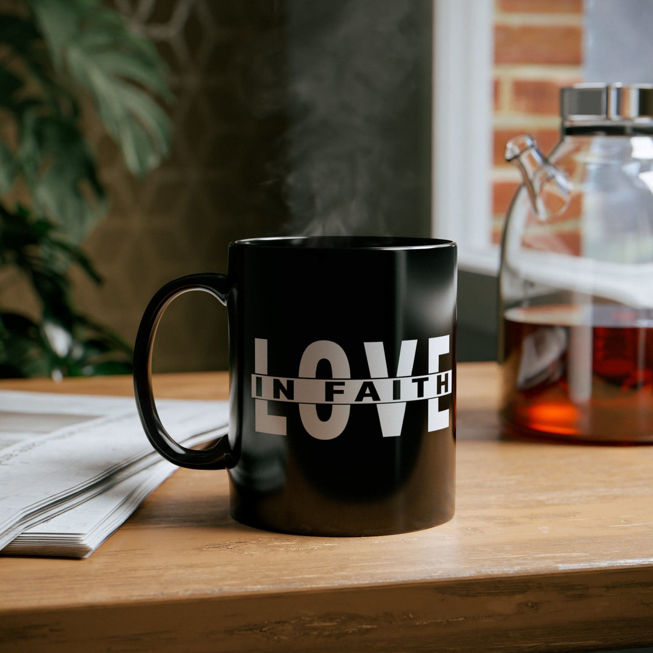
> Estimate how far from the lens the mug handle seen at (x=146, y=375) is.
17.6 in
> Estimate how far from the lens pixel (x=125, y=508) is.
17.6 in
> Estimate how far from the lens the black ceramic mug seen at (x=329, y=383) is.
16.6 in
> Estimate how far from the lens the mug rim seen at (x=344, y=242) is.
19.2 in
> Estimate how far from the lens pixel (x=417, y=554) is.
16.2 in
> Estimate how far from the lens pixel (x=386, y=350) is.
16.6 in
